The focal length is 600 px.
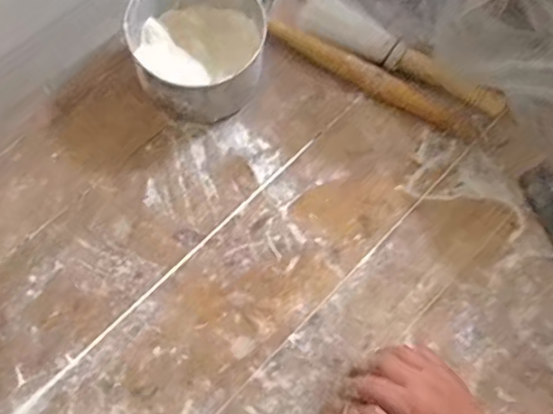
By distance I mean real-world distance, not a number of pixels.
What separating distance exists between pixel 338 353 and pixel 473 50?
33.0cm

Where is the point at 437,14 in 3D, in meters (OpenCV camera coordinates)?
(0.179, -0.214, 0.676)

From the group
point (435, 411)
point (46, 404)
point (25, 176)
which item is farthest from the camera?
point (25, 176)

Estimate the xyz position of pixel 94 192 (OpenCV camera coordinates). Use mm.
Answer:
(-197, -16, 651)

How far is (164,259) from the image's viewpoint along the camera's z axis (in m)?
0.626

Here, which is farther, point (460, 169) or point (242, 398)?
point (460, 169)

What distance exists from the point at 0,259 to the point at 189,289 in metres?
0.201

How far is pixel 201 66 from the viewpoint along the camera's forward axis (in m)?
0.695

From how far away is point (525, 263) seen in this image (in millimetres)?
631

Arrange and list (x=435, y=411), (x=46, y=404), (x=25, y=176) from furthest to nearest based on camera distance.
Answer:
(x=25, y=176) > (x=46, y=404) > (x=435, y=411)

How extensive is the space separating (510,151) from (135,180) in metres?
0.414

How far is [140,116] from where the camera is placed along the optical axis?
27.10 inches

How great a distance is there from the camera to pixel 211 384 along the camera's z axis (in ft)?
1.897

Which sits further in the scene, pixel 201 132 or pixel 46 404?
pixel 201 132

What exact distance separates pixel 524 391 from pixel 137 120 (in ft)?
1.632

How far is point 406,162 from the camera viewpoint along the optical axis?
2.177 feet

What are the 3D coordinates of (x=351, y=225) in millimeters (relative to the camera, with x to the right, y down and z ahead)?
(80, 19, 641)

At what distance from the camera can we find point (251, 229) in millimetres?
639

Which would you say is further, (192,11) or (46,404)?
(192,11)

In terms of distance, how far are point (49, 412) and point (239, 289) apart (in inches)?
8.48

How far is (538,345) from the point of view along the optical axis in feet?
1.991

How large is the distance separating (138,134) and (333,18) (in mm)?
260

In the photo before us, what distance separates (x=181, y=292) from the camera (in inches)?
24.11
